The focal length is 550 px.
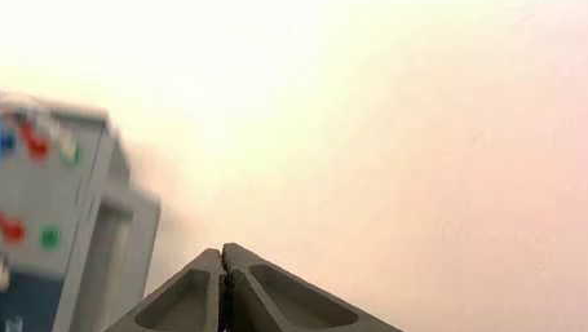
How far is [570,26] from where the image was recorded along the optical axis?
50.9 cm

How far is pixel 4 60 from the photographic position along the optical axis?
42.3 centimetres

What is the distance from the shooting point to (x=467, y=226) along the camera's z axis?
0.440 metres

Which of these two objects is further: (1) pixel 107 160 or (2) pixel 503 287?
(2) pixel 503 287

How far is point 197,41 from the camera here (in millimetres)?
454

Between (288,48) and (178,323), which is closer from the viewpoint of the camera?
(178,323)

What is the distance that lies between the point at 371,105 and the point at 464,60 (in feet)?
0.292

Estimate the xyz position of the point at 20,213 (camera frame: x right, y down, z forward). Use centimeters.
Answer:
(-16.8, 3.0, 31.4)

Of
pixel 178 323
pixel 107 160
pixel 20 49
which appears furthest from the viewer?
pixel 20 49

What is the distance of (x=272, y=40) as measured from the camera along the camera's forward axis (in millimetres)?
465

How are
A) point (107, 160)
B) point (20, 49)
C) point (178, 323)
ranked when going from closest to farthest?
1. point (178, 323)
2. point (107, 160)
3. point (20, 49)

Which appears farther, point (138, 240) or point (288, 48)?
point (288, 48)

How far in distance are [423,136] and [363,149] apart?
1.91 inches

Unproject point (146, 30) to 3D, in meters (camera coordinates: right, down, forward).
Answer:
(-0.124, -0.115, 0.451)

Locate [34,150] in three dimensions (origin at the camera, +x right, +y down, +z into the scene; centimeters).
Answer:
(-16.5, -1.0, 32.8)

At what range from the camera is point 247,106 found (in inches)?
17.43

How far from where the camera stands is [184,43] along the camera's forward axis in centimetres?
45.2

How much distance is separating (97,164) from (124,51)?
14.4 centimetres

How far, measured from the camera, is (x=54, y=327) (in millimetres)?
297

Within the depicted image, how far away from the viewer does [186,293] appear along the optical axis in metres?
0.101

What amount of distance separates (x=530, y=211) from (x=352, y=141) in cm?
14.0

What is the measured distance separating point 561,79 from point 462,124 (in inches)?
3.70

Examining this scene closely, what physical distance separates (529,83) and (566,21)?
0.070 m
